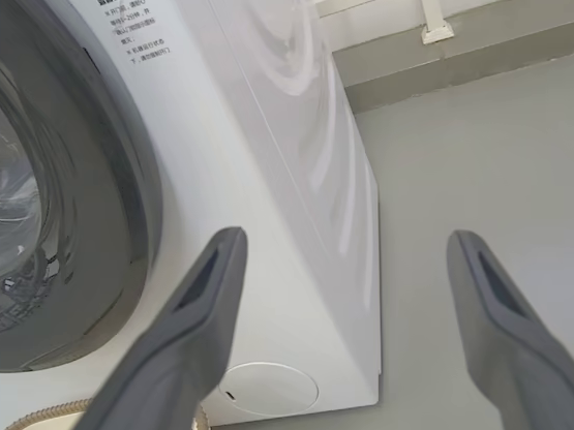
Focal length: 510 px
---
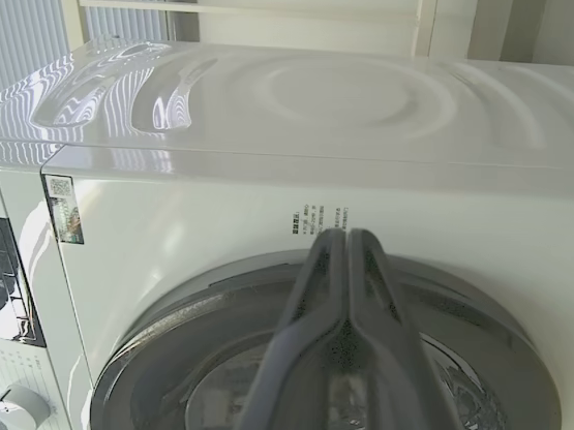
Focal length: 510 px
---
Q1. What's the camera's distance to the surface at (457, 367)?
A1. The range from the camera to the surface at (457, 367) is 428 millimeters.

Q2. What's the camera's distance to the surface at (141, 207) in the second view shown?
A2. Looking through the camera, the surface at (141, 207) in the second view shown is about 403 millimeters away.

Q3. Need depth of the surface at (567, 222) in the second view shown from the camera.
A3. The scene depth at the surface at (567, 222) in the second view shown is 381 millimeters.

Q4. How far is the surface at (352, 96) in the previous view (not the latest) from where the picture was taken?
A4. The depth of the surface at (352, 96) in the previous view (not the latest) is 992 millimeters.

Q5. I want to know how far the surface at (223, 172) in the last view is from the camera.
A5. Relative to the camera, the surface at (223, 172) in the last view sits at a depth of 397 millimeters.

